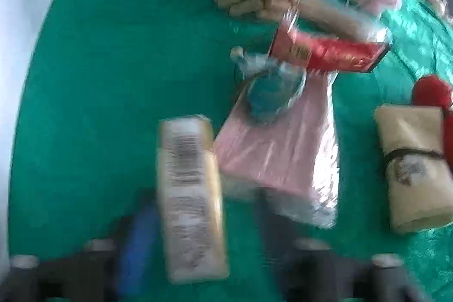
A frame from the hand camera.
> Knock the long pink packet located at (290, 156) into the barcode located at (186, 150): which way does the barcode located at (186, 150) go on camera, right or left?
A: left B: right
A
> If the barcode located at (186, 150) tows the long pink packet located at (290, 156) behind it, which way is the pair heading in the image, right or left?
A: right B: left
B
